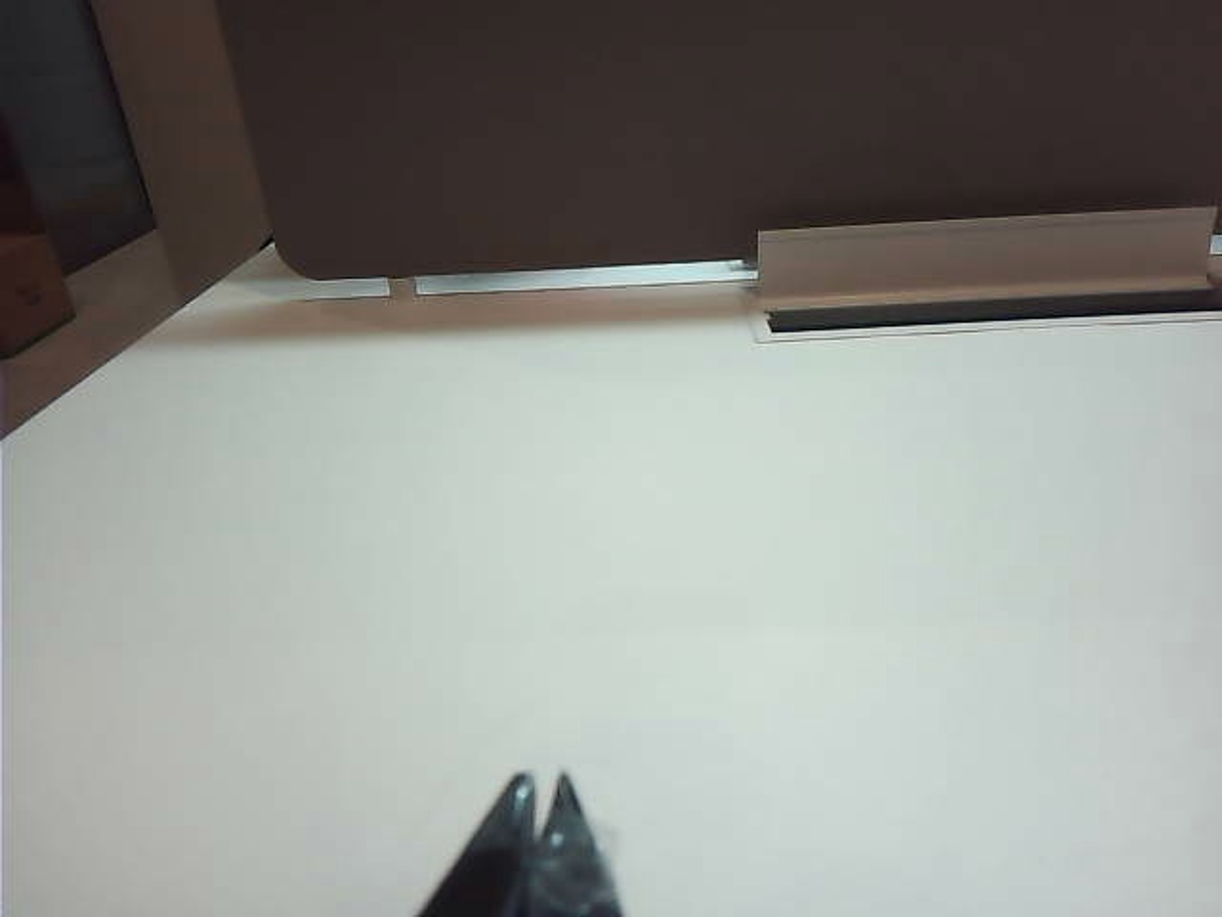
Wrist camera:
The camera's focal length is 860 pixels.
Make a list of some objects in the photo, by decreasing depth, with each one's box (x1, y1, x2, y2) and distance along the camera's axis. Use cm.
brown cardboard box: [0, 233, 74, 357], 218.8 cm
dark brown desk divider: [220, 0, 1222, 277], 72.6 cm

